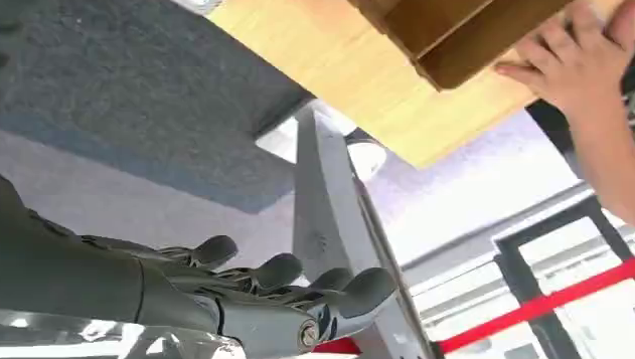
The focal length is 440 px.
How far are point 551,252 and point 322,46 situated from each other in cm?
335.4

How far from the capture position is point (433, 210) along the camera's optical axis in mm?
2693

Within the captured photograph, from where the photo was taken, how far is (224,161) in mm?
1723

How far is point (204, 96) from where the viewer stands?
1396 millimetres

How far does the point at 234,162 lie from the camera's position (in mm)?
1747

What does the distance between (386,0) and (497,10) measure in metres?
0.07

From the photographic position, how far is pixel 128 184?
1.69 meters

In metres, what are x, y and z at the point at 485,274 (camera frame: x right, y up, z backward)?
(1.321, -0.748, -3.577)

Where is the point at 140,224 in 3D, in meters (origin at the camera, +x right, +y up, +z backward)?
(-0.823, -0.210, -1.966)

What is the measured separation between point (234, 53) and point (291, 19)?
95.6cm

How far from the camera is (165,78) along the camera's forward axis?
4.252 feet

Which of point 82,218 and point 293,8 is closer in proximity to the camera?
point 293,8

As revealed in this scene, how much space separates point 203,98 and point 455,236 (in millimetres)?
2361

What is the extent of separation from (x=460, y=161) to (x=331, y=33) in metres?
1.95

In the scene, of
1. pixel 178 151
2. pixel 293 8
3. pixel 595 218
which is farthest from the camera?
pixel 595 218

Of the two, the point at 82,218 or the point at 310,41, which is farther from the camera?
the point at 82,218

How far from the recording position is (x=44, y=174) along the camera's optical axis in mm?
1511

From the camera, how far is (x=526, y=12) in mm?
276

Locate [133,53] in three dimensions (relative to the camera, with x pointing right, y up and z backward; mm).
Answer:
(-525, 358, -1188)

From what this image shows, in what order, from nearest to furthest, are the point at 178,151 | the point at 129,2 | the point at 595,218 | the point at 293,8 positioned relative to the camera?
the point at 293,8, the point at 129,2, the point at 178,151, the point at 595,218

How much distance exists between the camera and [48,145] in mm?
1399

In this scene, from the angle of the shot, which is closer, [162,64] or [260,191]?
[162,64]

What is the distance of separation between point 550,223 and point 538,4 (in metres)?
3.33
